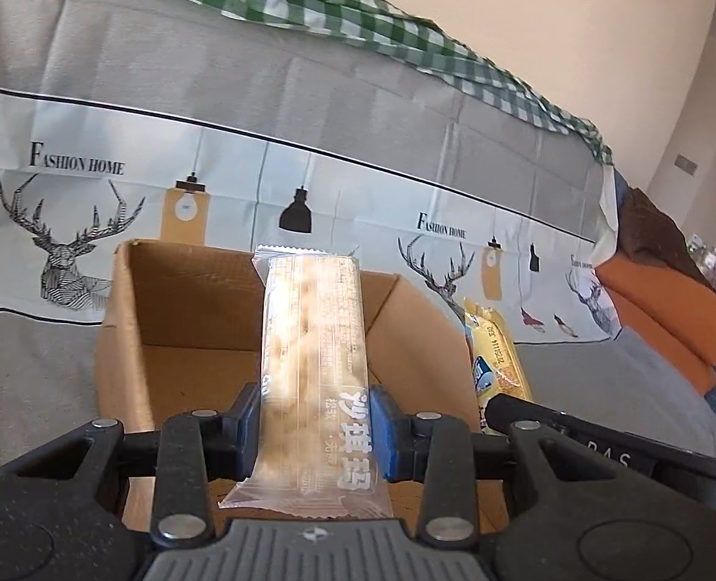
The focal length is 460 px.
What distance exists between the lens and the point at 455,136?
796mm

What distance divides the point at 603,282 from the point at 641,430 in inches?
24.08

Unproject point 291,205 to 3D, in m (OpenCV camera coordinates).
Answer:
(-0.096, -0.125, 0.654)

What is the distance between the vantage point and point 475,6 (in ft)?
2.607

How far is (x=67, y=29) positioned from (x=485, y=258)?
0.833 metres

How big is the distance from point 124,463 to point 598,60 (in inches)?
58.64

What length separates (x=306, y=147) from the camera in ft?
2.093

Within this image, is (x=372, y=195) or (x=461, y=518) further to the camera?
(x=372, y=195)

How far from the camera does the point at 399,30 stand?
648 millimetres

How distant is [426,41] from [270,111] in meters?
0.310

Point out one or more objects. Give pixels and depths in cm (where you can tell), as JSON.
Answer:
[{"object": "clear rice-crisp bar", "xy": [311, 340]}, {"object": "cardboard box", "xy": [161, 340], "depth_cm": 37.2}]

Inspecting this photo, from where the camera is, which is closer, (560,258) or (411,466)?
(411,466)

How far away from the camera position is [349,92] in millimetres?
647

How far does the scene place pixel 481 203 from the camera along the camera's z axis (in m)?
0.883

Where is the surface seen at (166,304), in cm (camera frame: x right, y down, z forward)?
(-15.8, 1.2, 35.2)

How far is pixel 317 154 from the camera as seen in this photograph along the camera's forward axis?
25.70 inches

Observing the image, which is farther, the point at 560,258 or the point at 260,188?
the point at 560,258

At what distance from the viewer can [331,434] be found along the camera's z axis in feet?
0.441
